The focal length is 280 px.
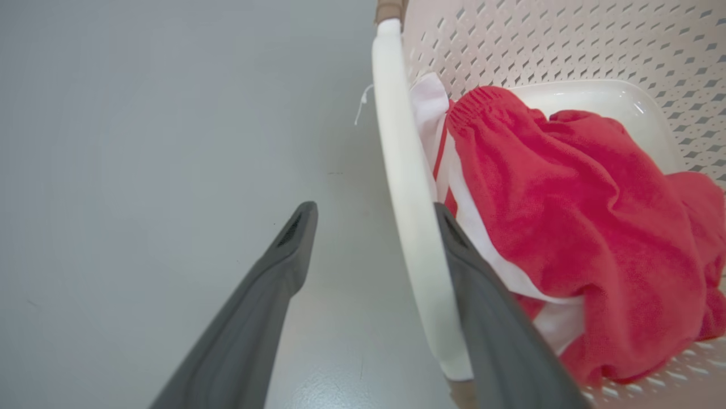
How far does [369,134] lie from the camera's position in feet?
0.801

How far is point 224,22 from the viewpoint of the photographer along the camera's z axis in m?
0.264

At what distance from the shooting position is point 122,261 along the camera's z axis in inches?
8.87

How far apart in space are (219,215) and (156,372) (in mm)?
130

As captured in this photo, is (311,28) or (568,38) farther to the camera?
(311,28)

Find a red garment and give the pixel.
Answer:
(567, 216)

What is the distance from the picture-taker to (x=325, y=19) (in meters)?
0.264

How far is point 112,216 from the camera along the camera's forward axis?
232 millimetres

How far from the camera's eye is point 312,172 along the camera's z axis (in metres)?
0.238

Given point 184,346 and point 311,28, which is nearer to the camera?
point 184,346

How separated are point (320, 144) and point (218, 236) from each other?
11.5cm

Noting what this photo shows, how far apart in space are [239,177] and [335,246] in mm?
102

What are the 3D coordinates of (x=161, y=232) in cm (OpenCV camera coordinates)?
(-16.9, 3.1, 22.9)

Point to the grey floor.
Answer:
(142, 142)

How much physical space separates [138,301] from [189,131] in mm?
149

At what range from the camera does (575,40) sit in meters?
0.193

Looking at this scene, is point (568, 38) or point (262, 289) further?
point (568, 38)

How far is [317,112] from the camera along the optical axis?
248mm

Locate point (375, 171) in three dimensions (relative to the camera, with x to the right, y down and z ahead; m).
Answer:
(0.011, -0.021, 0.238)
